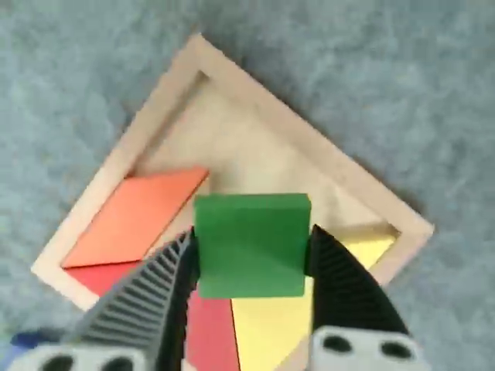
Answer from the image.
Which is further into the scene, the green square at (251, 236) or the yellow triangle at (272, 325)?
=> the yellow triangle
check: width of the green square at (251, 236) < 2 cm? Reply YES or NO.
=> NO
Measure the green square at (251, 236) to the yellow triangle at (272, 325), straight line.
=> 5.4 cm
